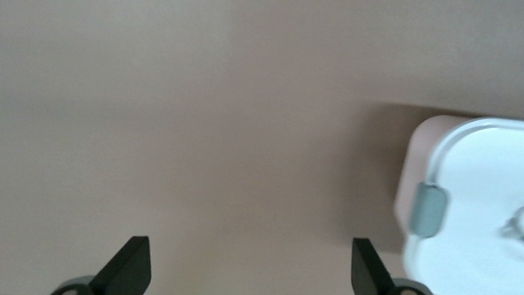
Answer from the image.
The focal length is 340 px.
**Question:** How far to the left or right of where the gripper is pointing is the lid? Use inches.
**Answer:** 10.1 inches to the right or so.

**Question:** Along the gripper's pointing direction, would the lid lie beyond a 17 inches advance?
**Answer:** No

